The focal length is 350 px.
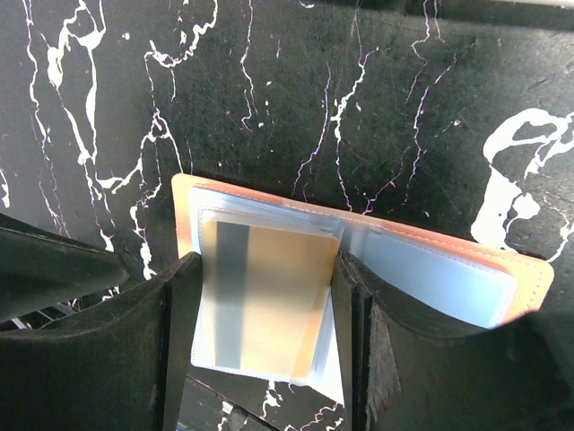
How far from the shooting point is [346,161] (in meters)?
0.136

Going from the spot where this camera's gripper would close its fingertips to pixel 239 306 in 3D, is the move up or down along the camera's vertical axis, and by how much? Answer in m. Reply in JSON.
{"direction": "down", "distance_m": 0.023}

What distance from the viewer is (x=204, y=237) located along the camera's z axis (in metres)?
0.161

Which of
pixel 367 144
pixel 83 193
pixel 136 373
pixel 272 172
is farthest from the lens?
pixel 83 193

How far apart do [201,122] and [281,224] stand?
0.059 metres

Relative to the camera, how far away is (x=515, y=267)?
12.2cm

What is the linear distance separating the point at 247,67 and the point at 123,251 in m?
0.145

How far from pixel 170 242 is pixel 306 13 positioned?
135mm

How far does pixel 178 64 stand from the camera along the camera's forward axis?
151mm

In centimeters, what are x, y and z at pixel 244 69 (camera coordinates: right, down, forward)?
(-1.7, -5.9, 13.9)

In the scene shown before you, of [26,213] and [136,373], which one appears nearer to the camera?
[136,373]

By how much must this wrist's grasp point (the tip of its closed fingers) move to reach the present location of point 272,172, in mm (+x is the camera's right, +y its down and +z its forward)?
(1, -36, 2)

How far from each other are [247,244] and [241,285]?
0.063 feet

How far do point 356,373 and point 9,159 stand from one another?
265mm

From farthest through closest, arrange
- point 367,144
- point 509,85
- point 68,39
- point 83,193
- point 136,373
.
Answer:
point 83,193, point 68,39, point 367,144, point 509,85, point 136,373

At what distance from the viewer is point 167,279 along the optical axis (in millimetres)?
106

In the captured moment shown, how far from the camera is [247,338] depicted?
0.168m

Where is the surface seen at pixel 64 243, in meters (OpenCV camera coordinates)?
(-0.103, 0.011, 0.160)

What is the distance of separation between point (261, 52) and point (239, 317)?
11.2 centimetres

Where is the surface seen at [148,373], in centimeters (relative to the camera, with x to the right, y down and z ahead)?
(-3.2, 3.6, 8.2)

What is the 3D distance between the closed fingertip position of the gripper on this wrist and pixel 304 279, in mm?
18

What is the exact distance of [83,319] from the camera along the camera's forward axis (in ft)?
0.251

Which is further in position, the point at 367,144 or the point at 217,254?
the point at 217,254

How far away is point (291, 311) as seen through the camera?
6.20 inches

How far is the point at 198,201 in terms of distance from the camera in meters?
0.166

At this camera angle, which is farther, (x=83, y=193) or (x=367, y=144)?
(x=83, y=193)

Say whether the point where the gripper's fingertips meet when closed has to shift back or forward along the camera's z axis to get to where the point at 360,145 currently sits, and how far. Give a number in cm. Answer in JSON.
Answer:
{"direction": "back", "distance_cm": 1.8}
